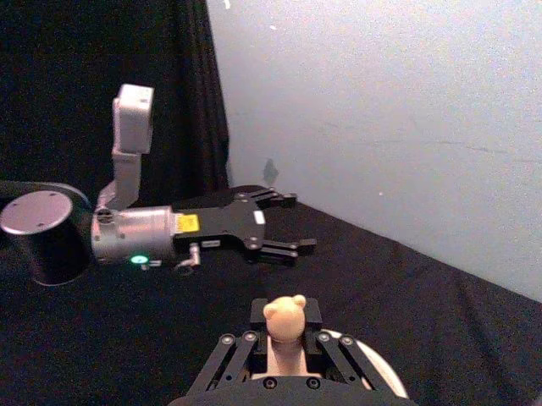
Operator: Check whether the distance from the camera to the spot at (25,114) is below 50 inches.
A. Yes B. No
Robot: A
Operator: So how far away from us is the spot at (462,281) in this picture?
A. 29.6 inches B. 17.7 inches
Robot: B
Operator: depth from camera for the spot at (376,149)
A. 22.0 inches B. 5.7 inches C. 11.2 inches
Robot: A
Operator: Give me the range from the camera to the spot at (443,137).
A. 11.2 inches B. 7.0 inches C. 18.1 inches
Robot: C
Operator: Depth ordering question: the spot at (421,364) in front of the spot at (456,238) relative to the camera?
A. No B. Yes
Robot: B
